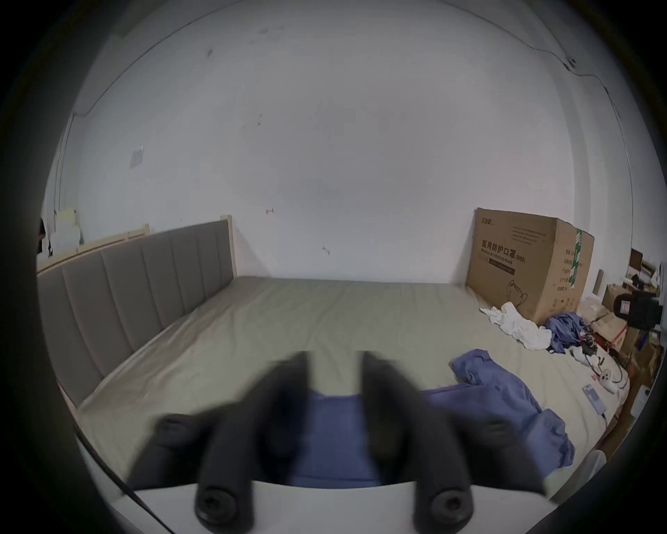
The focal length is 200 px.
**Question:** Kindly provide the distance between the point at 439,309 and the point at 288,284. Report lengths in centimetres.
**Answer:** ~77.5 centimetres

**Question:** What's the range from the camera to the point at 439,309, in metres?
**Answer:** ~0.797 metres

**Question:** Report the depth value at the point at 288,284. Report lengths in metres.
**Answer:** ~1.053 metres

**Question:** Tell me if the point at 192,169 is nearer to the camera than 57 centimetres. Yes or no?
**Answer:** no

